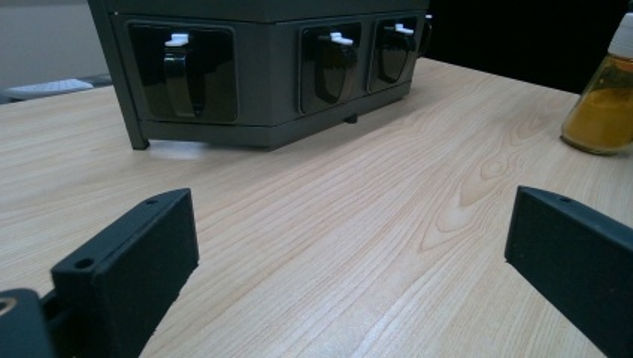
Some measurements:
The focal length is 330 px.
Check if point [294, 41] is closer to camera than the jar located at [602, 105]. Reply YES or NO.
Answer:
YES
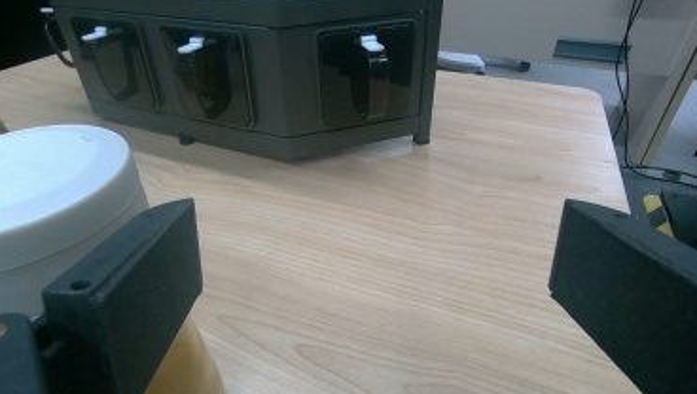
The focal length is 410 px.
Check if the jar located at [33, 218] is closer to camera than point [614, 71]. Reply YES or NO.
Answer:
YES
